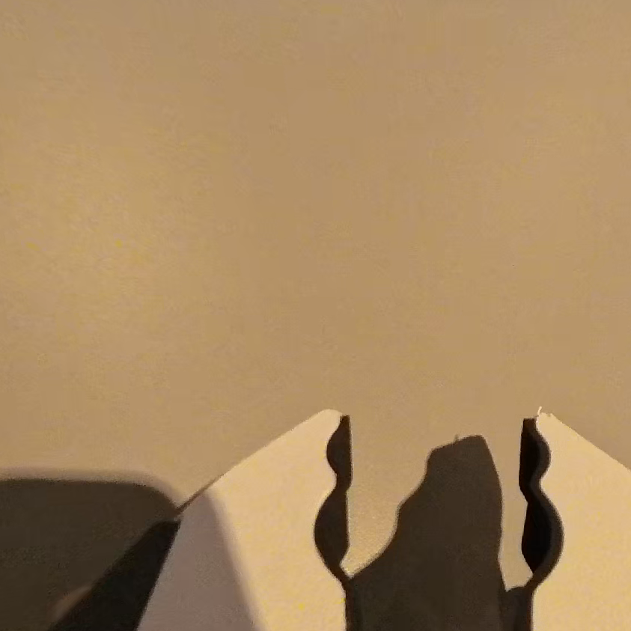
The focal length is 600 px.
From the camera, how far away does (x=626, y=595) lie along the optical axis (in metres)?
0.07

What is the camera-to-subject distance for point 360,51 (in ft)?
0.73

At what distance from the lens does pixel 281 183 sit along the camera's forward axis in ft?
0.63

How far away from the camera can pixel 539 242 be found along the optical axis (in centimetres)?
19.8

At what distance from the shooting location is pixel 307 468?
105 millimetres
